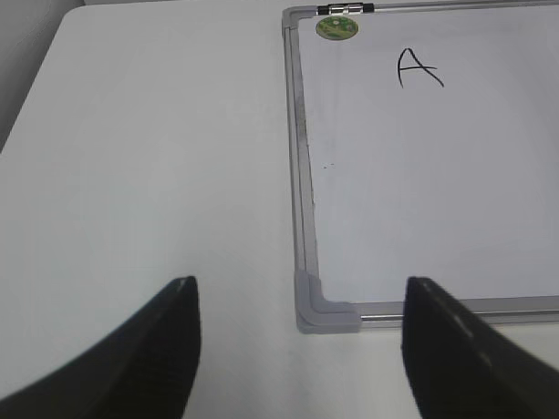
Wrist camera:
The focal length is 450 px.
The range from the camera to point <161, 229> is 409 mm.
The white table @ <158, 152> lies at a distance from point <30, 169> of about 126 mm.
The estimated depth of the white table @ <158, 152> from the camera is 464 mm.
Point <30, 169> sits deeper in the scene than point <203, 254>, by 64 mm.
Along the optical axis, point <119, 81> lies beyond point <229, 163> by 82 mm.
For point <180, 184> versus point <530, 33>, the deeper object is point <530, 33>.
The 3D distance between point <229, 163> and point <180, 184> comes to 53 mm.
